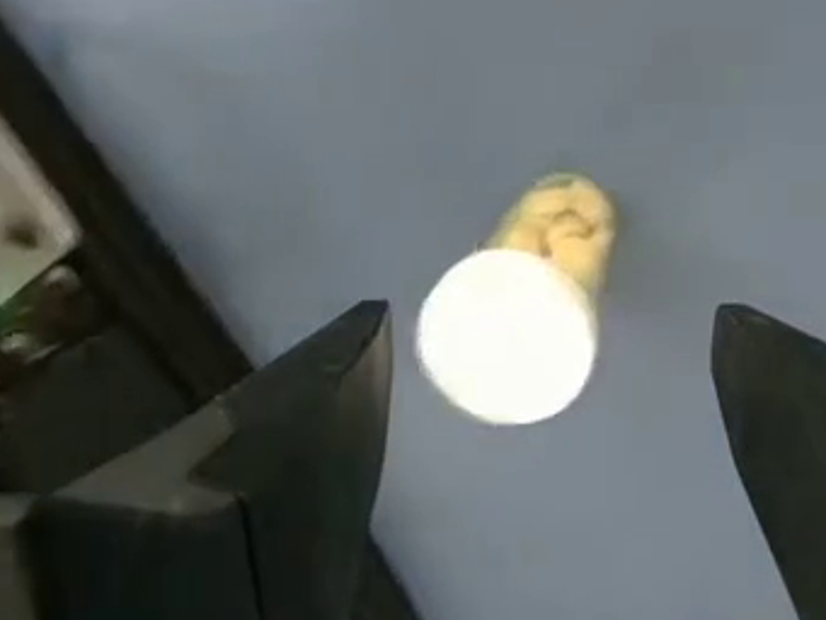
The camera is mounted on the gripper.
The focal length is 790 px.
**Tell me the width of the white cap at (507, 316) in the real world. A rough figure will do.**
Approx. 3 centimetres

